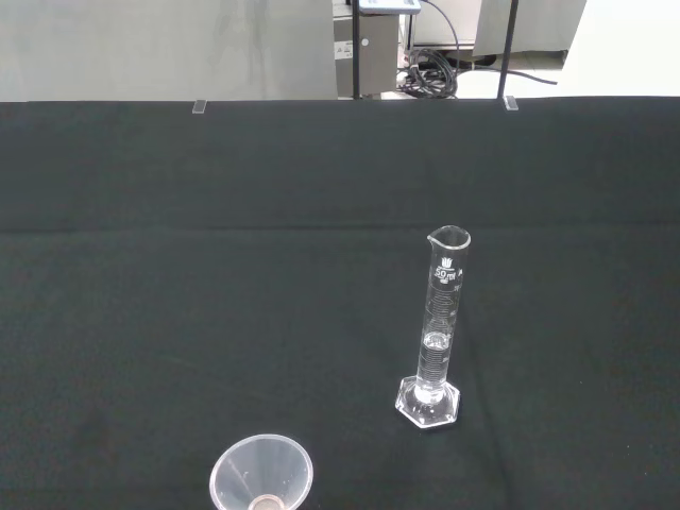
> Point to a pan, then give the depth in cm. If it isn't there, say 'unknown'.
unknown
> At which pixel can you see the graduated cylinder, and how far away, in cm? If it isn't there, say 'unknown'.
[439, 330], 53 cm
